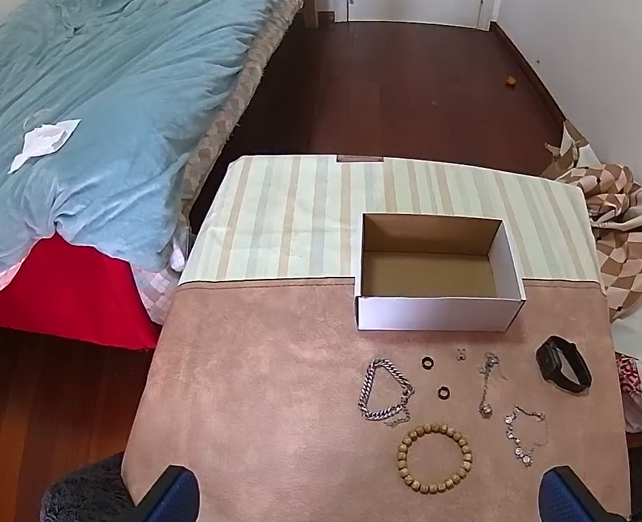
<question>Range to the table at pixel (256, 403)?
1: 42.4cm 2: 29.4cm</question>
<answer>1</answer>
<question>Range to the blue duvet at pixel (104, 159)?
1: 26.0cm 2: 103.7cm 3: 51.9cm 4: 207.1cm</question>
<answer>3</answer>
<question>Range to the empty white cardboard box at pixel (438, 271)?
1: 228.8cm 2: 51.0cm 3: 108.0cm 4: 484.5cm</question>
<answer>2</answer>
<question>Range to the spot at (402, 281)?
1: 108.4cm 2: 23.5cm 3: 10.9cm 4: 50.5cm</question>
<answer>4</answer>
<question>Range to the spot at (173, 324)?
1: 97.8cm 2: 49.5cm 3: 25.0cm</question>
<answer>2</answer>
